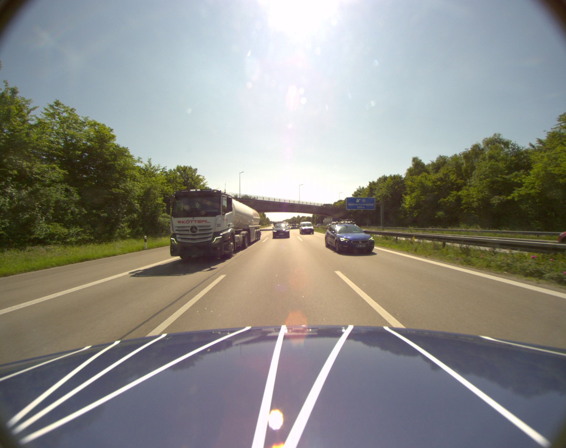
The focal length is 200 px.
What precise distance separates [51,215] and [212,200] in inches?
464

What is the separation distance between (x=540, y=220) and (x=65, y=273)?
4144 cm

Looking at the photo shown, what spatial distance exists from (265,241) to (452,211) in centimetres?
3543

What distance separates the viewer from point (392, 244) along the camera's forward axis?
12.9 m

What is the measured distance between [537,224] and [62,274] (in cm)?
4154

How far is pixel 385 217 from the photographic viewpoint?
5786cm

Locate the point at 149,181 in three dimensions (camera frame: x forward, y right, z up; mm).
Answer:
(23763, -16082, 5307)

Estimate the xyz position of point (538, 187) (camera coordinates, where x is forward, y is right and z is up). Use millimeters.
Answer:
(22839, 29211, 4398)

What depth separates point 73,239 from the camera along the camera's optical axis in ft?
43.1

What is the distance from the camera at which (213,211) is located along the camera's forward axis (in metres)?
10.3

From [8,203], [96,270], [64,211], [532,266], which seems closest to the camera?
[532,266]

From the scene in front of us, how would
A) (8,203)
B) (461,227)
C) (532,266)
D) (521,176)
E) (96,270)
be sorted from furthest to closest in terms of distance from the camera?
(461,227)
(521,176)
(8,203)
(96,270)
(532,266)

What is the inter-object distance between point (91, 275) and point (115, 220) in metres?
11.4

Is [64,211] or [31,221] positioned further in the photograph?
[64,211]

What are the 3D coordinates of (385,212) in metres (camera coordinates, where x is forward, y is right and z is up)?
(57.53, 29.31, 3.85)

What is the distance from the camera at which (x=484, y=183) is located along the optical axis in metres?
28.7

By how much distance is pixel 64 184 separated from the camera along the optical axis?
13819 millimetres

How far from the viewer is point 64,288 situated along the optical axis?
19.2ft

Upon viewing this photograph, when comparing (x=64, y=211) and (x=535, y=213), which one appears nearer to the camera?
(x=64, y=211)

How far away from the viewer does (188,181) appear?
3212 cm

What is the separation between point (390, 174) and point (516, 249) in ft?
194

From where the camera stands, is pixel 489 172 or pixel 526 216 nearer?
pixel 526 216

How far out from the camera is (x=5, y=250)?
9.92 metres
